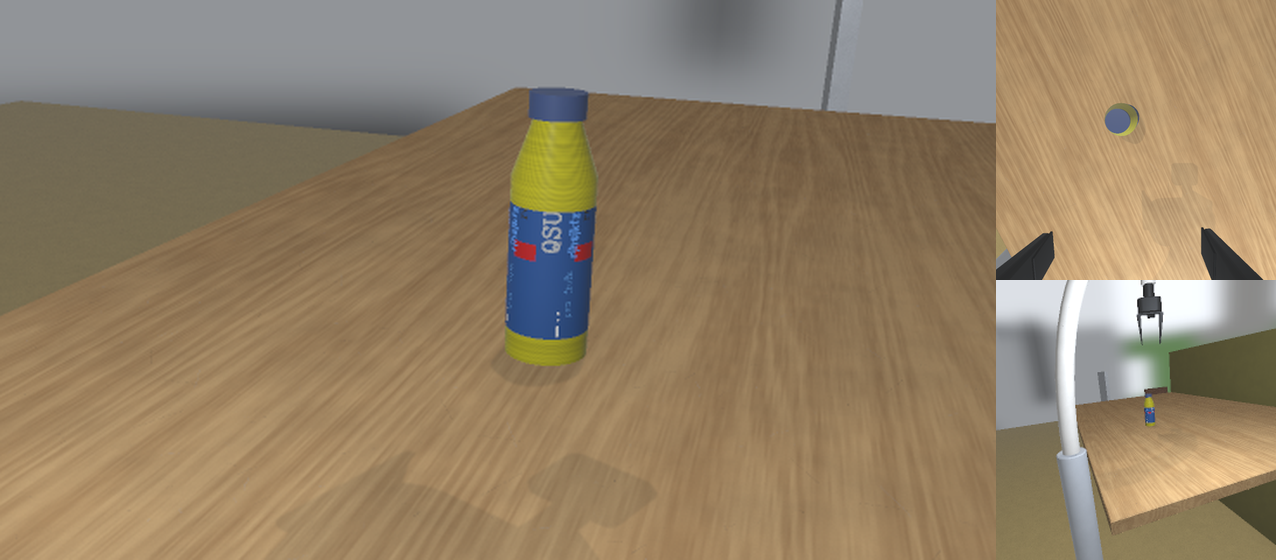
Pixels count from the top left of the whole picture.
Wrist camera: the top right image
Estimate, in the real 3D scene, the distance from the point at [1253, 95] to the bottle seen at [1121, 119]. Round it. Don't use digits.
Twenty-six centimetres

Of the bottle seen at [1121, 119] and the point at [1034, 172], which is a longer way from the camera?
The point at [1034, 172]

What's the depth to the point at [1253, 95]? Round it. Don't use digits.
Forty-four centimetres

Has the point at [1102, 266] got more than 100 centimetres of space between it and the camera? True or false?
False

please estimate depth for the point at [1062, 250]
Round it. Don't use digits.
Forty-nine centimetres

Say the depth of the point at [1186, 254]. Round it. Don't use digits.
Forty-eight centimetres

